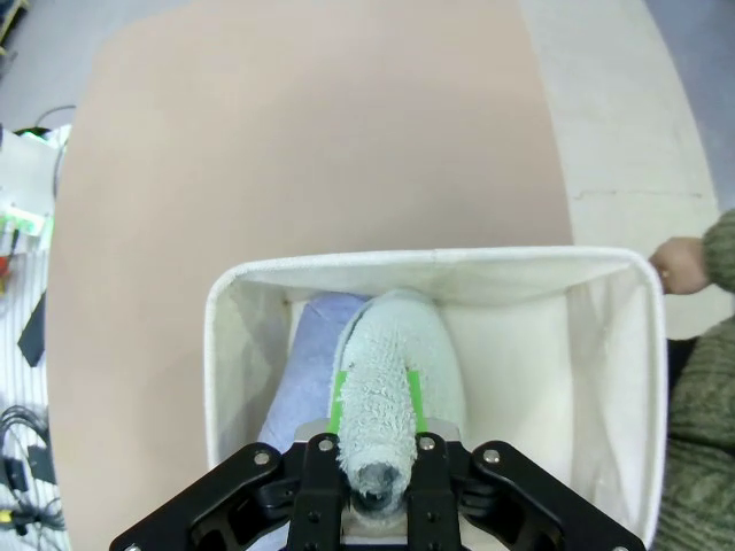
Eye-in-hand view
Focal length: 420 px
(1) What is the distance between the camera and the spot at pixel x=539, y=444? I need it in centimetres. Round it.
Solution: Approximately 33 centimetres
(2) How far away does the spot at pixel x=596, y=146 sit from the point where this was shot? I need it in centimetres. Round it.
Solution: Approximately 122 centimetres
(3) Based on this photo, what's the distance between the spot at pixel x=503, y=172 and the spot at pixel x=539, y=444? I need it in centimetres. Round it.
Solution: Approximately 25 centimetres
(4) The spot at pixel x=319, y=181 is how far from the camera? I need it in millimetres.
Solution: Approximately 389 millimetres
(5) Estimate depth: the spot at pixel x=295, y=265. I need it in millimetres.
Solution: Approximately 236 millimetres
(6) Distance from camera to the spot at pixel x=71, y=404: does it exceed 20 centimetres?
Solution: Yes
